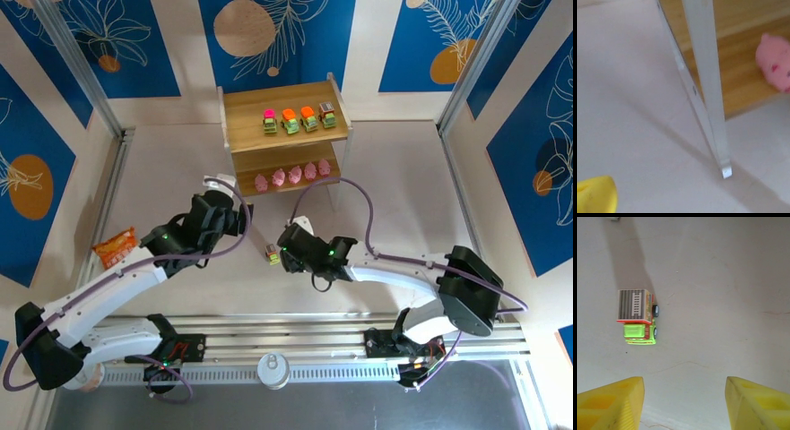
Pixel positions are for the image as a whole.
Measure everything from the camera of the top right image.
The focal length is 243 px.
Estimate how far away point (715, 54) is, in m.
0.122
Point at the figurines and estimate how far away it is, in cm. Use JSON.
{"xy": [782, 64], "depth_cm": 17.9}
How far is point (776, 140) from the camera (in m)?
0.342
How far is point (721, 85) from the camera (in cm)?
20.3
